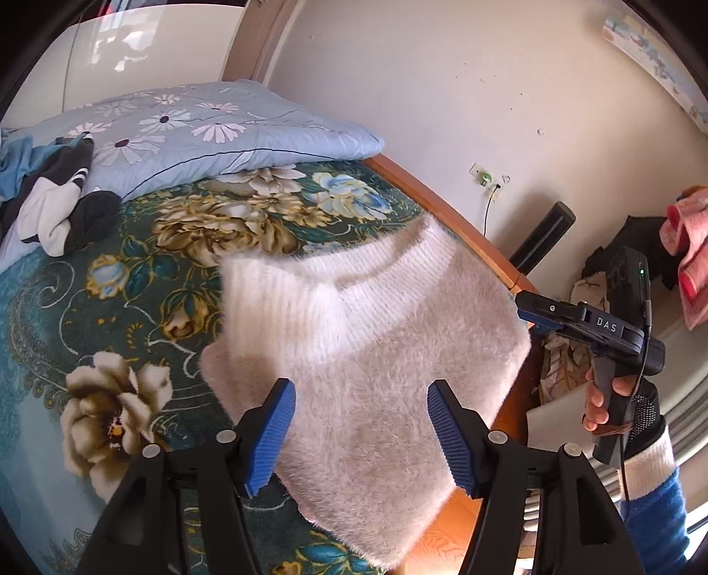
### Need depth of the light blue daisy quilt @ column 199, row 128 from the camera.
Approx. 15.4 inches.

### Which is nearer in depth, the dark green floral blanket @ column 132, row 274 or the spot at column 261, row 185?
The dark green floral blanket @ column 132, row 274.

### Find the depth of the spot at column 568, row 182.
Approx. 43.5 inches.

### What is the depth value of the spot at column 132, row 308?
Approx. 9.3 inches.

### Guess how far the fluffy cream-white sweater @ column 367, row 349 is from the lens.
Approx. 8.1 inches.

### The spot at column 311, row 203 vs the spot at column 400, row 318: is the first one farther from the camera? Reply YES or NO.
YES.

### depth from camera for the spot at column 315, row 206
Approx. 19.2 inches.

